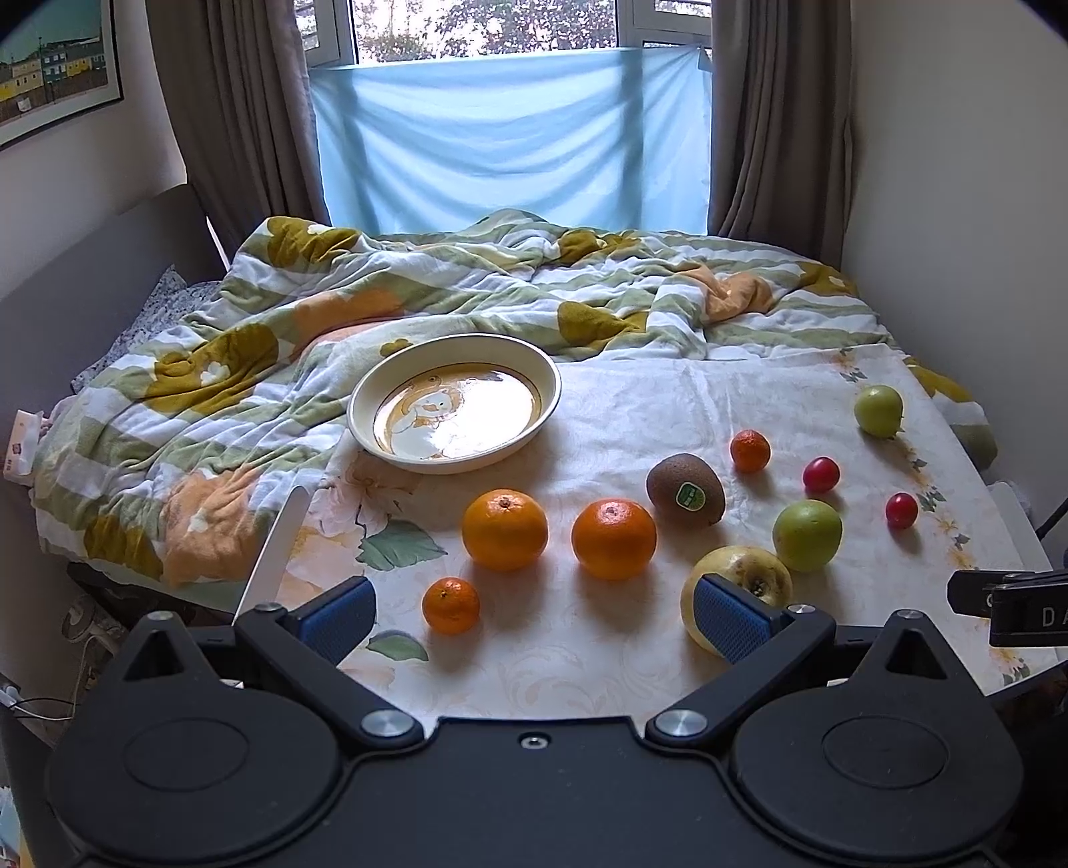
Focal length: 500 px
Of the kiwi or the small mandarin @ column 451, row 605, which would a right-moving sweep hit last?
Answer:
the kiwi
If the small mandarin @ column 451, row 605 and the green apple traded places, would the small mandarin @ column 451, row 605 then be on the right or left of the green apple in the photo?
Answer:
right
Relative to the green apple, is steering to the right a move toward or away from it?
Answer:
toward
